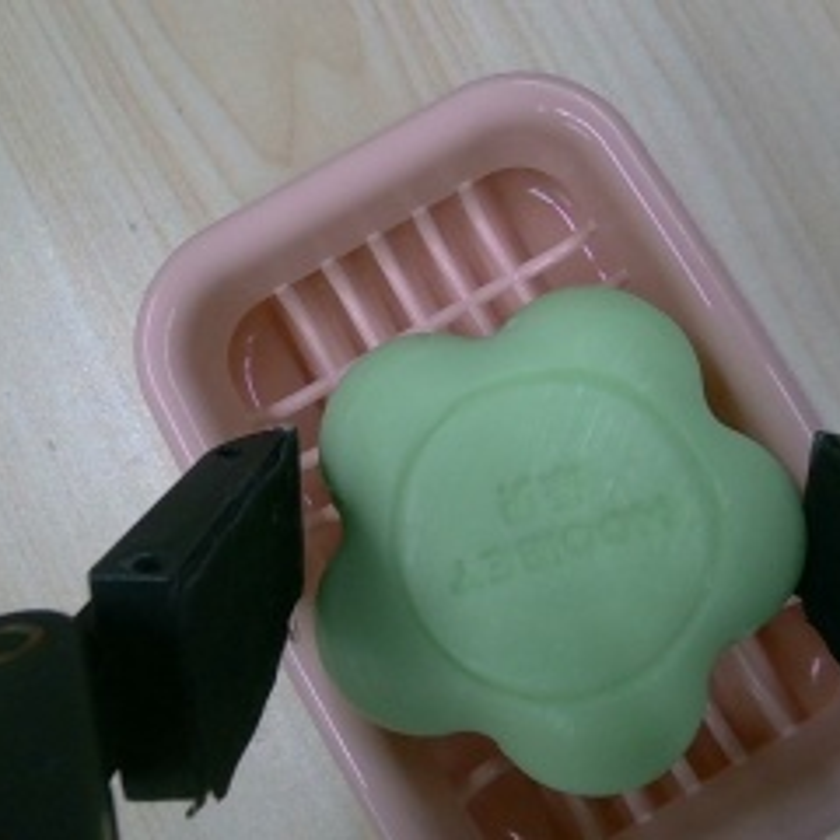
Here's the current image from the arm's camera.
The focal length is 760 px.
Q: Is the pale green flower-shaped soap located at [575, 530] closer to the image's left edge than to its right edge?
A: no
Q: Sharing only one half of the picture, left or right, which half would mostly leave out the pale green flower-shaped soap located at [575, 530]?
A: left
